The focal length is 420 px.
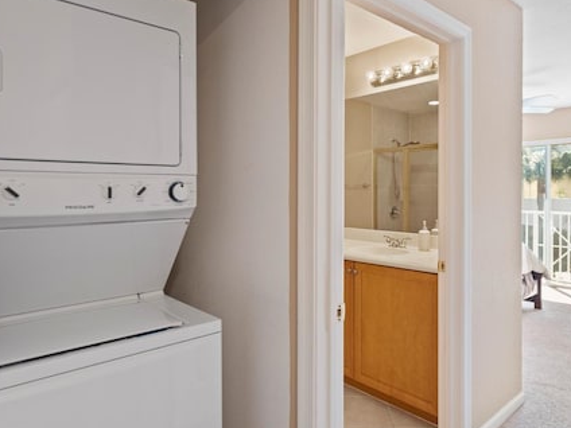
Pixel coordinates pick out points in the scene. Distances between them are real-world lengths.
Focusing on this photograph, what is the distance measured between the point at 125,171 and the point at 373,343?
6.23 feet

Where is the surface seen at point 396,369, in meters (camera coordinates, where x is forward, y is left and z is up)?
(2.43, -0.64, -0.88)

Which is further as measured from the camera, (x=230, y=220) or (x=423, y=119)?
(x=423, y=119)

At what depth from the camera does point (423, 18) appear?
1729 millimetres

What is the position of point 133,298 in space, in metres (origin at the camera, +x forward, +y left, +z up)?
(1.46, 0.50, -0.28)

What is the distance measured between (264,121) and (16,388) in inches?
36.7

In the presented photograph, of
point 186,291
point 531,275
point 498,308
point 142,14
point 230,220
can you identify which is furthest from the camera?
point 531,275

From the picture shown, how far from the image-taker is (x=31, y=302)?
49.4 inches

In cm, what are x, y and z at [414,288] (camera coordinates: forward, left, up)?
(229, -70, -40)

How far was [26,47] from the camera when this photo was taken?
1021mm

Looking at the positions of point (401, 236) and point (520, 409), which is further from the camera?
point (401, 236)

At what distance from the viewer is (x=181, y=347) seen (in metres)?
1.18

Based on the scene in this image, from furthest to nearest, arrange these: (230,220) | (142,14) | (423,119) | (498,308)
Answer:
(423,119) > (498,308) > (230,220) > (142,14)

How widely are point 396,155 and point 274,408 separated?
7.70ft

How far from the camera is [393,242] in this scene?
3.19 meters

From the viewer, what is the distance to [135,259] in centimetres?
135

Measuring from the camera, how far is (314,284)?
48.8 inches

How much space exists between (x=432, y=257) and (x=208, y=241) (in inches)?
58.8

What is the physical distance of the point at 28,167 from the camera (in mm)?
1035

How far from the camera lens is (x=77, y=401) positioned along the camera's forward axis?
1022 millimetres

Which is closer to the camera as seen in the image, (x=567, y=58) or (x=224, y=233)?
(x=224, y=233)

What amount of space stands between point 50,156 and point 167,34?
19.0 inches

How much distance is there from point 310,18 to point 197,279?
1.08m
